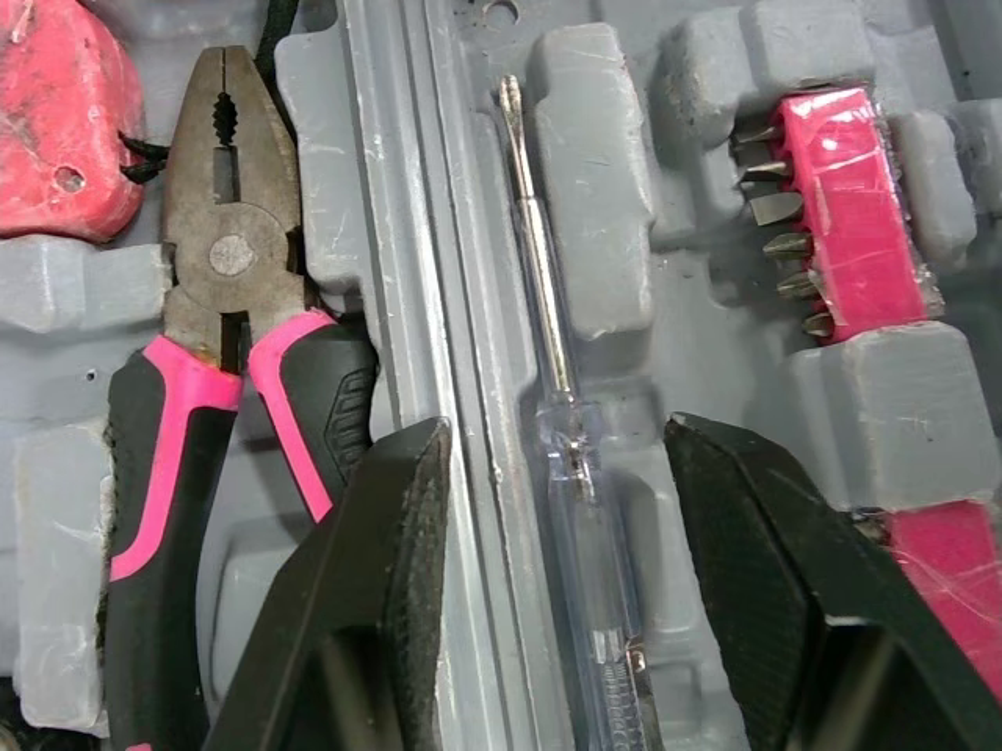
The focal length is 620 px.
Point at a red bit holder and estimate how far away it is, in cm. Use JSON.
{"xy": [850, 243], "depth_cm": 10.9}
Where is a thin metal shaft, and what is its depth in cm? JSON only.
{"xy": [540, 257], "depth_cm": 11.4}
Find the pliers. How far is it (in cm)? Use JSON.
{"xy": [230, 188], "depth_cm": 11.7}
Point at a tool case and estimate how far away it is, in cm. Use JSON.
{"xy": [642, 86], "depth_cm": 12.7}
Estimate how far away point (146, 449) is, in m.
0.106
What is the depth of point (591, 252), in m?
0.113
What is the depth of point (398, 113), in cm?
11.5
